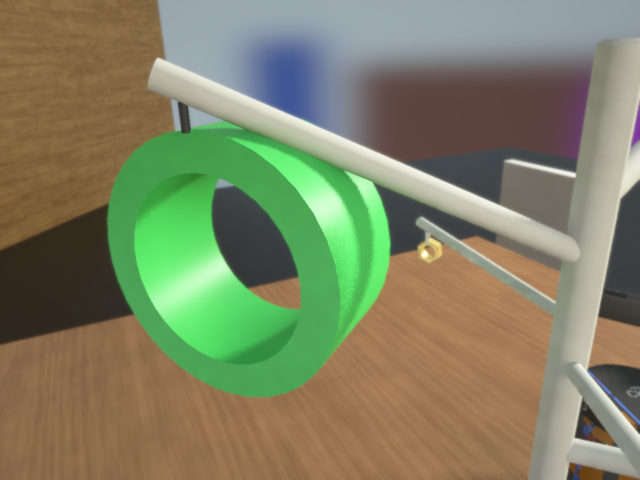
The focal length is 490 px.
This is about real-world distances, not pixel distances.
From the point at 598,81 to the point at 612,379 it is 27.4 centimetres.
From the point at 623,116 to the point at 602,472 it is 27.7 centimetres.
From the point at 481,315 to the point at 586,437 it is 38.2 centimetres.
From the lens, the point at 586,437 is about 34.4 centimetres away.
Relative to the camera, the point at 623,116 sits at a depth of 17.4 centimetres.
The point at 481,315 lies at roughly 72.2 centimetres from the camera.
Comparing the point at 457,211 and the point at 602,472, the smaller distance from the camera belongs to the point at 457,211.
